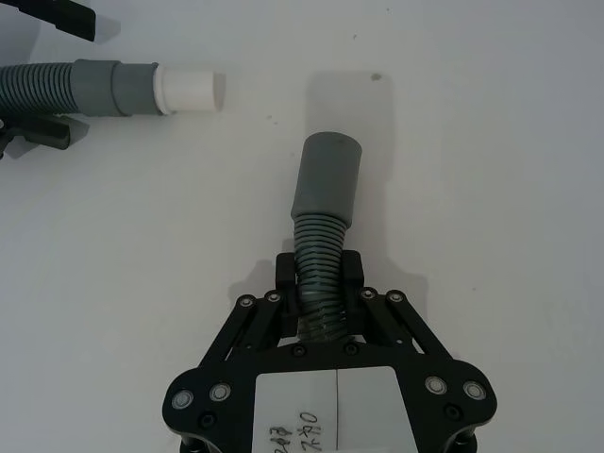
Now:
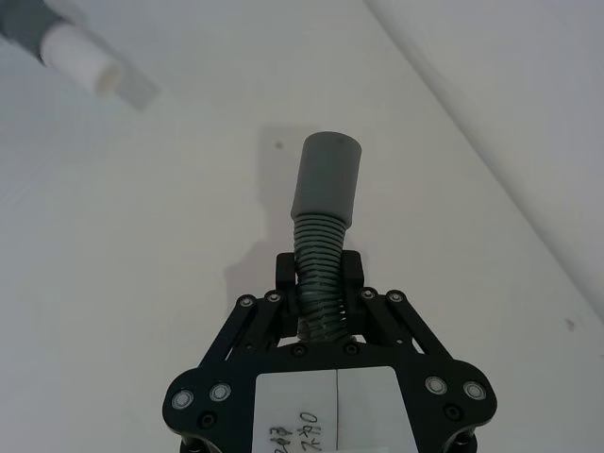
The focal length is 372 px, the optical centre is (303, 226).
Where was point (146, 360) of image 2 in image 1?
hidden
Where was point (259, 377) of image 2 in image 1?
on the gripper
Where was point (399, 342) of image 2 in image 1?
on the gripper
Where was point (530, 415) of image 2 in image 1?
out of view
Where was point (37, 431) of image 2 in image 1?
out of view
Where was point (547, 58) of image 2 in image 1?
out of view
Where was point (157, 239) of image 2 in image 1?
[235, 221]
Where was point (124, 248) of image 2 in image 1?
[201, 241]
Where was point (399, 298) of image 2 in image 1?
on the gripper
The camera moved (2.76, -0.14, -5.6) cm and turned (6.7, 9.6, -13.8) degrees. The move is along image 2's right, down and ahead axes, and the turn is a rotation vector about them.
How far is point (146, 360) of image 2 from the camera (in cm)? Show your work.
Match in image 1: hidden, so can't triangulate
Estimated depth ≈ 22.1 cm
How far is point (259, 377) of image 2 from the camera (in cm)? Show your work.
Match in image 1: it moves with the camera, so can't triangulate
Estimated depth ≈ 10.6 cm
